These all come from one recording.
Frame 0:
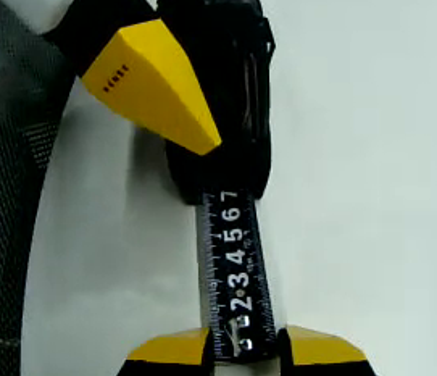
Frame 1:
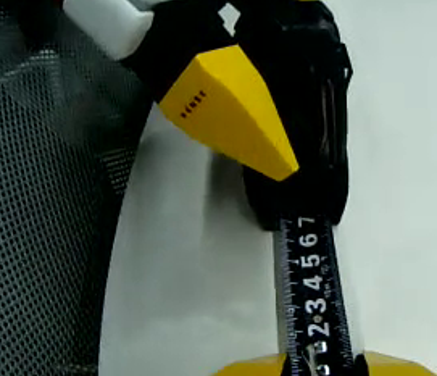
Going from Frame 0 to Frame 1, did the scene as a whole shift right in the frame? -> yes
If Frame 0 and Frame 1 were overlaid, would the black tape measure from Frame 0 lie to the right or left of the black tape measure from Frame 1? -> left
